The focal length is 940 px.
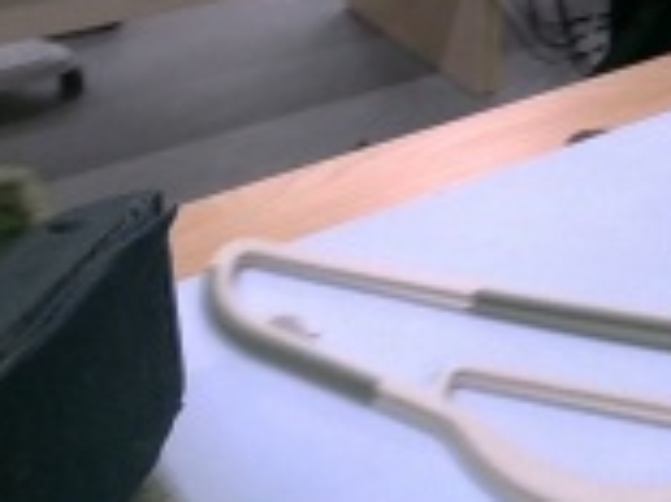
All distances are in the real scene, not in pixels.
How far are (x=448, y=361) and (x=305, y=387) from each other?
65mm

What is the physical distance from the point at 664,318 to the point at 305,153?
1.364 metres

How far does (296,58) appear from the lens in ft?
6.886

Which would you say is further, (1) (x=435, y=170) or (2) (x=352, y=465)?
(1) (x=435, y=170)

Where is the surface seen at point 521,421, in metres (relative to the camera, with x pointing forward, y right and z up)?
(0.407, 0.082, -0.074)

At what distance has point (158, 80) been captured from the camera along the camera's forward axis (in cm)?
204.0

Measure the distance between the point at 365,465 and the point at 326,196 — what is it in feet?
0.765

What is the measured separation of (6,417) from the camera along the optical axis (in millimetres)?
73

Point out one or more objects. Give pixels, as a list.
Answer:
- table hanger [577, 495]

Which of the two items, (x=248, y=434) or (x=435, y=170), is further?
(x=435, y=170)

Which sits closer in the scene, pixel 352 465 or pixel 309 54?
pixel 352 465

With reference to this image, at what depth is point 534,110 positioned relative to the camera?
668mm

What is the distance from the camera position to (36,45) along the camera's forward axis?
194.3cm

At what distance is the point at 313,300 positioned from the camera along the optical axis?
0.478 metres

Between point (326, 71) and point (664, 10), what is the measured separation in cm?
76.9

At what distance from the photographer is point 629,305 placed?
0.460 m

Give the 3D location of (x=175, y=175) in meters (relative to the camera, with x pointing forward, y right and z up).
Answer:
(1.736, -0.278, 0.139)

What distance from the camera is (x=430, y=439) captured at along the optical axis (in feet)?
1.316
